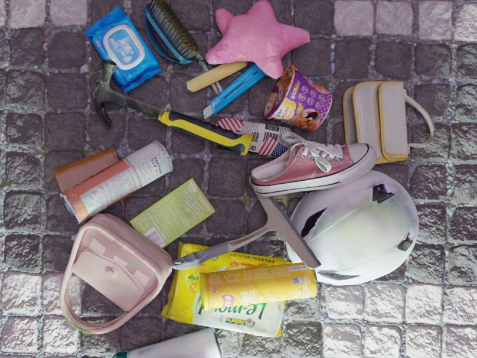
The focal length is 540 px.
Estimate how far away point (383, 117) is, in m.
1.05
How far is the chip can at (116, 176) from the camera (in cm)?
104.7
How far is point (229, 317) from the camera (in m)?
1.05
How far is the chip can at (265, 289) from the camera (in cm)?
101.4
